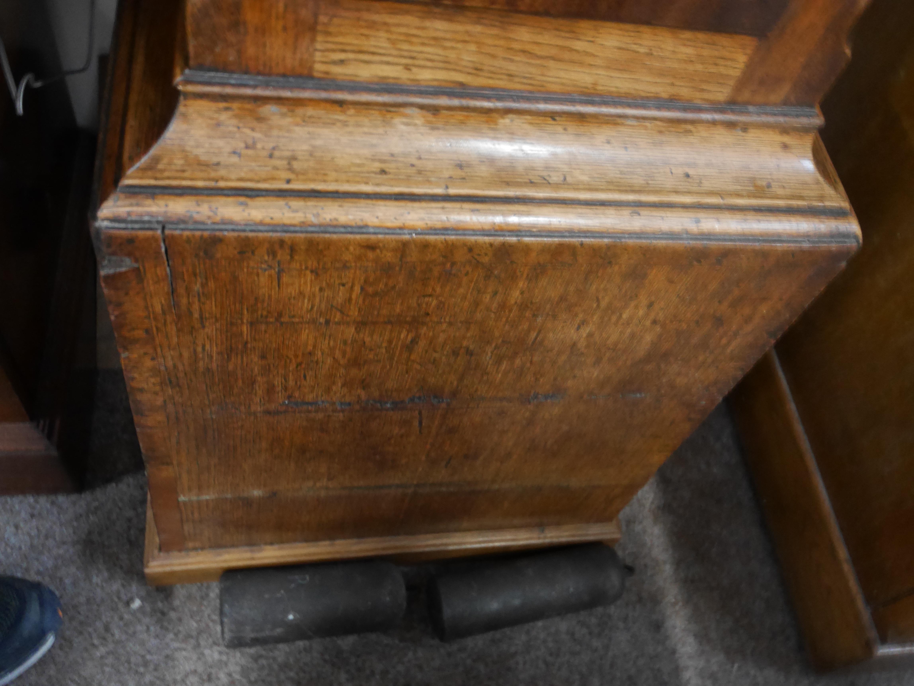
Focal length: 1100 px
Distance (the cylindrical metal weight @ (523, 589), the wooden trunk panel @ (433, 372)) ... 377 millimeters
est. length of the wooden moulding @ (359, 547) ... 457 millimeters
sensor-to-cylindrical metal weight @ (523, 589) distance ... 1063 millimeters
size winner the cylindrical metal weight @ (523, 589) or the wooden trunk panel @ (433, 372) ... The wooden trunk panel
